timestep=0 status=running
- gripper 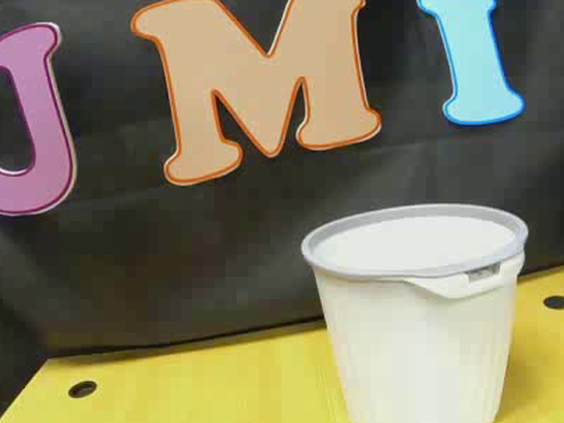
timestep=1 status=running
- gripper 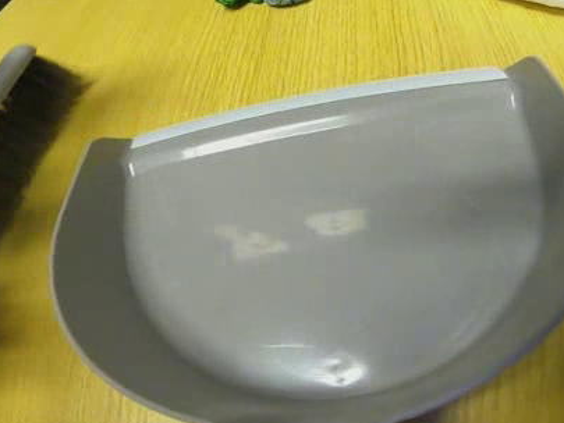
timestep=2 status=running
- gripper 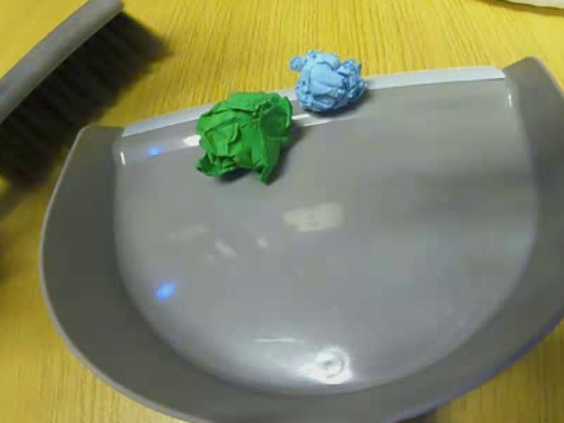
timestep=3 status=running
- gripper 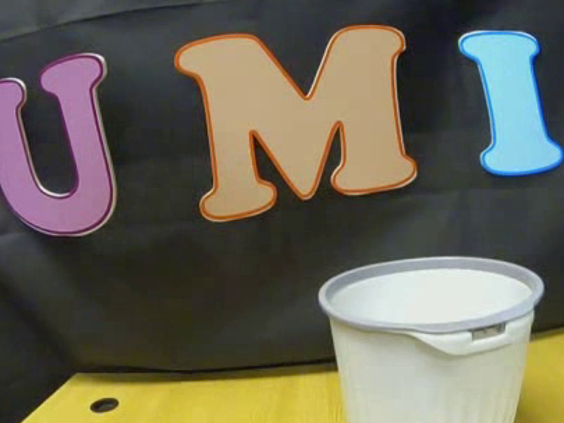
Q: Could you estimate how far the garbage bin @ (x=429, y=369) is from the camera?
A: 32.7 centimeters
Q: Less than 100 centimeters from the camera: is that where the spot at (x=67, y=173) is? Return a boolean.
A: True
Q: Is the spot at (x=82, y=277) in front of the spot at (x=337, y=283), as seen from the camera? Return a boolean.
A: False
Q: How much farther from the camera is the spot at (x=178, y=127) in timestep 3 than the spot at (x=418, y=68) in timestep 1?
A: 44.9 centimeters
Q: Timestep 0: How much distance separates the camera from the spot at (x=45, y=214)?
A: 64.4 centimeters
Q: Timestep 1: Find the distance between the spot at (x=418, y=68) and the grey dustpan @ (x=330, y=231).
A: 11.0 centimeters
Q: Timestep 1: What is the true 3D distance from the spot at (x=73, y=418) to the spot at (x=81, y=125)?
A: 20.0 centimeters
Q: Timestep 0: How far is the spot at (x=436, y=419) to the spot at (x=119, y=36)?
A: 68.4 centimeters
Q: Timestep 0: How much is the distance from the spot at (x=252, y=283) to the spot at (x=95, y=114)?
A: 40.0 centimeters
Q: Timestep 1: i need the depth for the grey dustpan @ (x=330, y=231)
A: 16.9 centimeters
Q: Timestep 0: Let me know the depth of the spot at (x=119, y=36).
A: 57.7 centimeters
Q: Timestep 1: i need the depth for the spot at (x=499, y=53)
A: 19.7 centimeters
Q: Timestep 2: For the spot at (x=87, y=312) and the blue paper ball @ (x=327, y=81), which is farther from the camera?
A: The blue paper ball @ (x=327, y=81)
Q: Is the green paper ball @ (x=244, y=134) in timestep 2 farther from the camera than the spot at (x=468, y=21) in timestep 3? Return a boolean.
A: False
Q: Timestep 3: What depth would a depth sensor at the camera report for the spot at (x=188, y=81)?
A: 63.8 centimeters
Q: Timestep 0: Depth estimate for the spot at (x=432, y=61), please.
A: 66.0 centimeters
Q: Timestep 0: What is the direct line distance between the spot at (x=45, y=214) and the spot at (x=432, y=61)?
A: 67.9 centimeters
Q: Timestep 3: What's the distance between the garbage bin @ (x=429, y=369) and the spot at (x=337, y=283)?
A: 17.9 centimeters
